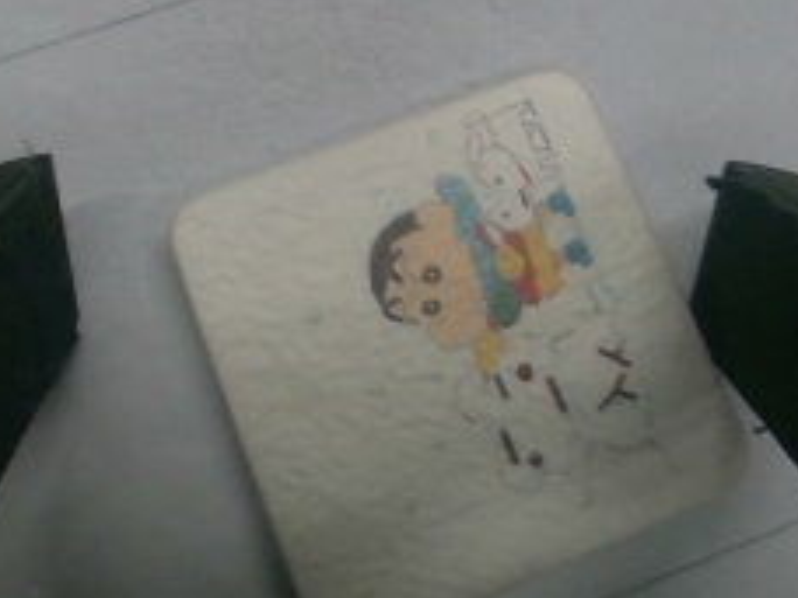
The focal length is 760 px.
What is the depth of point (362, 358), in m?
0.093
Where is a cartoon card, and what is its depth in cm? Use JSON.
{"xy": [456, 354], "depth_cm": 9.4}
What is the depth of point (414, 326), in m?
0.094
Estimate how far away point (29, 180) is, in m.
0.079
